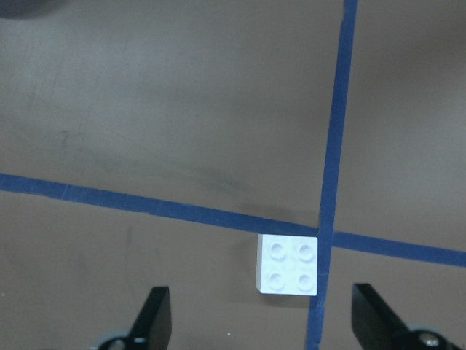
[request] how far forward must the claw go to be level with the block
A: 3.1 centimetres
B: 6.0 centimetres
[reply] A
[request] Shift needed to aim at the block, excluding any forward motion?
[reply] 1.8 centimetres right, 0.8 centimetres up
